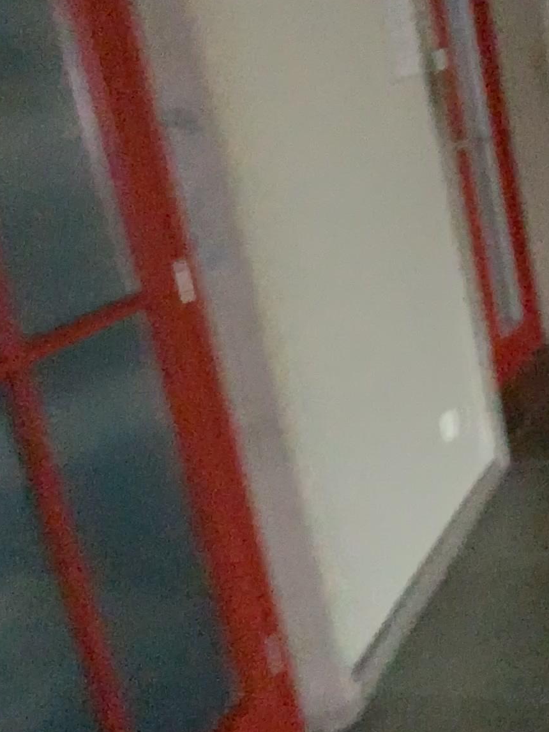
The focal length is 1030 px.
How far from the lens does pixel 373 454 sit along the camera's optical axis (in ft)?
9.13

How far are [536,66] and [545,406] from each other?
1701mm

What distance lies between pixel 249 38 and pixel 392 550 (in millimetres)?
1410

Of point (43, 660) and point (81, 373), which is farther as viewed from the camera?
point (81, 373)

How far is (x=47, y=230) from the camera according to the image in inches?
74.9

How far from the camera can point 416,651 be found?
105 inches

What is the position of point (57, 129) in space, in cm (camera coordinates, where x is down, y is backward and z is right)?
(-47, -205, -43)

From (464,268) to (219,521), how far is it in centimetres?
170

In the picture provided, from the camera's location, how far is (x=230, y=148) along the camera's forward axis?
2.22 metres

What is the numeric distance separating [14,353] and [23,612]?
0.42 m

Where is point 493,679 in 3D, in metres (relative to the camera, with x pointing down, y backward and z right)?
(0.75, -2.46, 0.52)

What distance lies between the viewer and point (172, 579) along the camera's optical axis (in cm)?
208

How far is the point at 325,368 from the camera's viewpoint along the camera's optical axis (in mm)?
2580

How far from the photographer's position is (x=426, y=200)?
3275 mm

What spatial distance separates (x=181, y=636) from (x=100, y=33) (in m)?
1.30

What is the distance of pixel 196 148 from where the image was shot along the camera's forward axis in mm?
2105

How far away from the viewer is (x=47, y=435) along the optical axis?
1.76 m

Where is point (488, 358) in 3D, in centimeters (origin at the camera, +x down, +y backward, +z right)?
(-3, -408, 86)

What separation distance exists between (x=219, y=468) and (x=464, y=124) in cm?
285
